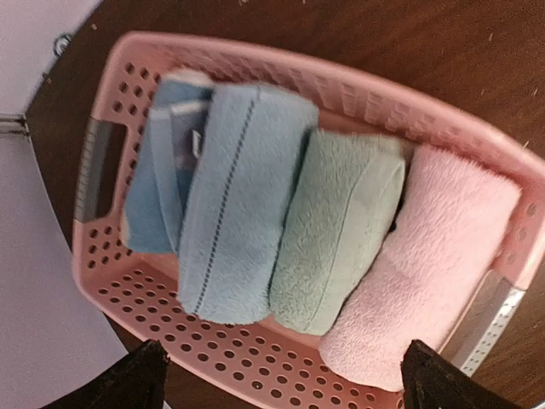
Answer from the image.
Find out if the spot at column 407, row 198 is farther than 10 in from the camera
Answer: nope
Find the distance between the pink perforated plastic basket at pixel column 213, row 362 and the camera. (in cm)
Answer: 18.5 cm
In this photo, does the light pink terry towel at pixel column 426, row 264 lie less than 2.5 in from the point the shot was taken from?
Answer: nope
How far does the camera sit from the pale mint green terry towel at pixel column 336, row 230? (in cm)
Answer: 15.4 cm
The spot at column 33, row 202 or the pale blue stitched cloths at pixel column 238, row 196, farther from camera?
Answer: the spot at column 33, row 202
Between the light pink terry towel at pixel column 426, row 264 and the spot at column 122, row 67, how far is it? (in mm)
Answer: 230 mm
